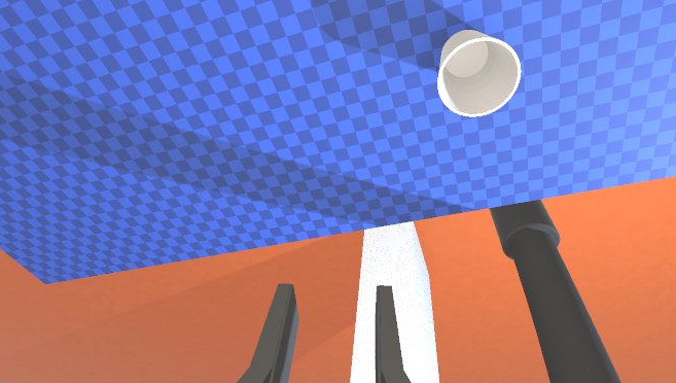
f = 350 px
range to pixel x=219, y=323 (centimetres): 265
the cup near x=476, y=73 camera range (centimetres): 42
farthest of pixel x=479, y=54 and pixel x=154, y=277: pixel x=154, y=277
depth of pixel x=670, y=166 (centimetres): 46
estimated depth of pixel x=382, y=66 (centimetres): 43
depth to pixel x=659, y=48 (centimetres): 37
